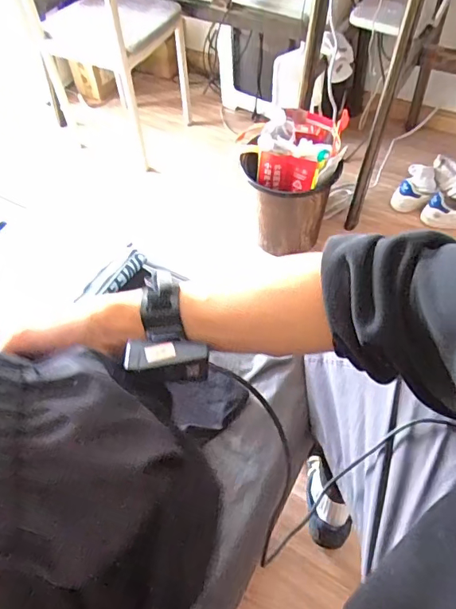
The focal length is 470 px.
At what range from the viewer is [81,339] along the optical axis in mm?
409

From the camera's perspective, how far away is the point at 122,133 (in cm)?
167.5

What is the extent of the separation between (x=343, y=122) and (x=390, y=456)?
2.715 feet

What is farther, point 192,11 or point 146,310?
point 192,11

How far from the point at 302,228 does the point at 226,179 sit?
0.538m

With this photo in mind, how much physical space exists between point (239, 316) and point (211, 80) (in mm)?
1968

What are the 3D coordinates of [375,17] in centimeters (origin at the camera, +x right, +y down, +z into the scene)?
(40.1, -78.1, 129.6)

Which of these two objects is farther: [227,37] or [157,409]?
[227,37]

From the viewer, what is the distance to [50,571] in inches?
12.76

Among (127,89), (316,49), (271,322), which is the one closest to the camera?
(271,322)

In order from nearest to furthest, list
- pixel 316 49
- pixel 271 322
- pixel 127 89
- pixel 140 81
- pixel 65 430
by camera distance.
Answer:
pixel 65 430
pixel 271 322
pixel 316 49
pixel 127 89
pixel 140 81

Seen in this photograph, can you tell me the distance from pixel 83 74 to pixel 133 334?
190.0 cm

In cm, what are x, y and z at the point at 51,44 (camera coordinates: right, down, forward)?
(-57.8, -84.9, 151.2)

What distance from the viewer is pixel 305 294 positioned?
1.235ft

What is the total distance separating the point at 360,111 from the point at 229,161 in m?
0.502

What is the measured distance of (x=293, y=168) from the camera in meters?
1.167

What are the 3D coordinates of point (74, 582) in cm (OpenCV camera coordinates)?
(-11.0, 19.8, 32.8)

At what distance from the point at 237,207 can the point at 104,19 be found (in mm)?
714

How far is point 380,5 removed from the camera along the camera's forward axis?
4.124 ft

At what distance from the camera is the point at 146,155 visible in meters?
1.672

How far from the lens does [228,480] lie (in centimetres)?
63.0

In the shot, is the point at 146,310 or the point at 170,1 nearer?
the point at 146,310

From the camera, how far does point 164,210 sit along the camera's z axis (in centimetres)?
166.7
